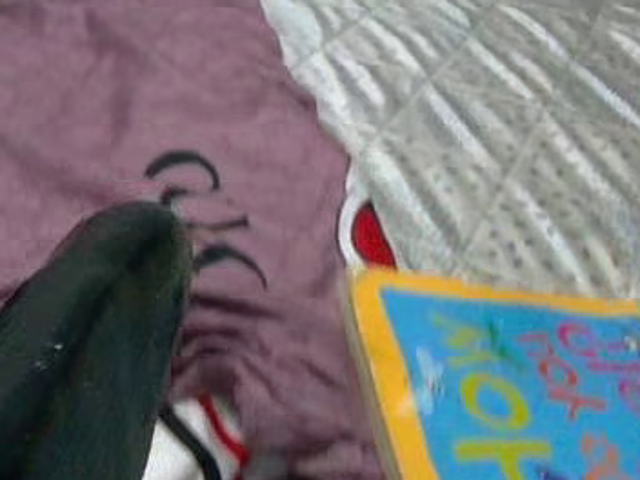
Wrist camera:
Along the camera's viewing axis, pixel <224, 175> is 42 cm out.
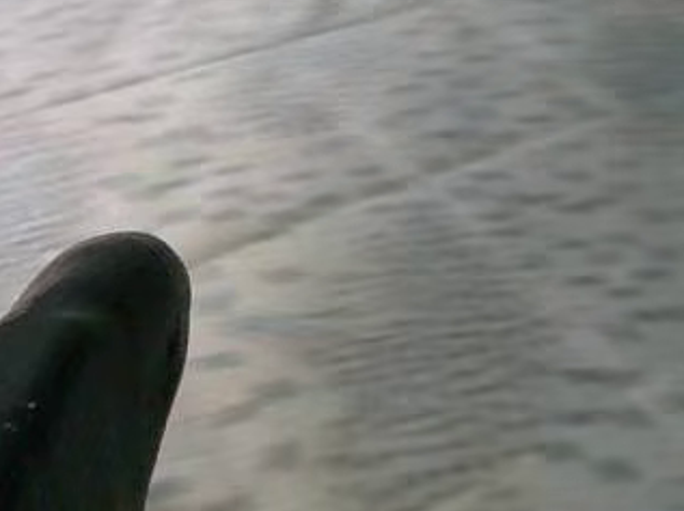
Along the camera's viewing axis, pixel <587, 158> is 32 cm out.
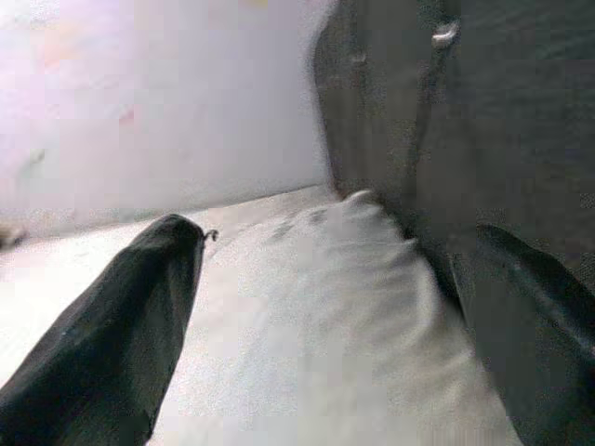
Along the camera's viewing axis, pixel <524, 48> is 20 cm out.
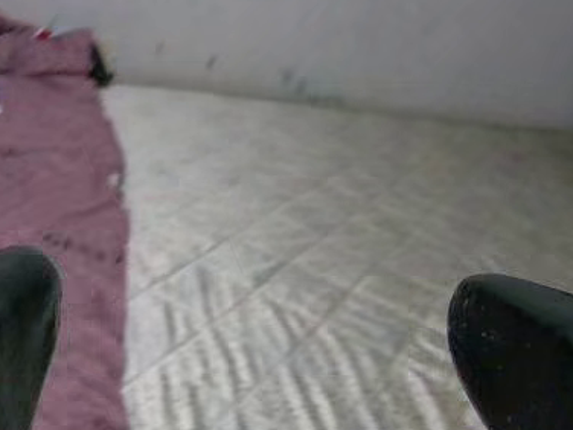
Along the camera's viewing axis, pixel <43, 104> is 104 cm out.
